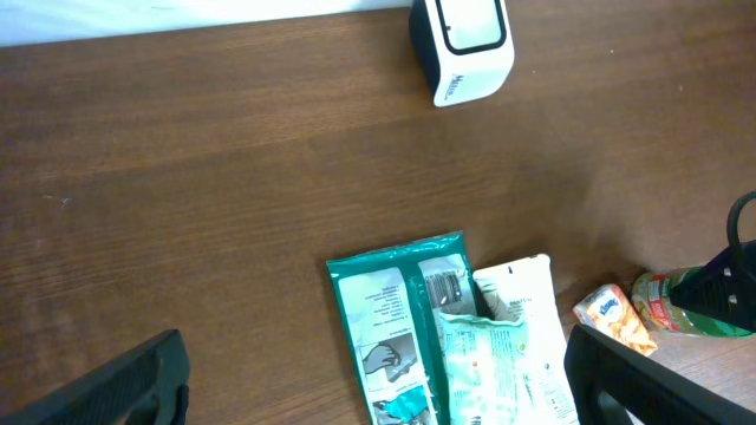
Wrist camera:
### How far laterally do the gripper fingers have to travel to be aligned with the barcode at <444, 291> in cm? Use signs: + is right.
6

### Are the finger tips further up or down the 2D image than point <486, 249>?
down

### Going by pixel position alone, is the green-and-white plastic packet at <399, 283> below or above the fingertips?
above

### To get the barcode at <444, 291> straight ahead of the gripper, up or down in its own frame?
down

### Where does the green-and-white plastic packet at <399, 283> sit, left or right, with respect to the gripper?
right

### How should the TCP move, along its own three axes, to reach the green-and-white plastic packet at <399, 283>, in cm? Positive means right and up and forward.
(2, -15, 23)

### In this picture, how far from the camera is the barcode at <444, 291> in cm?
37

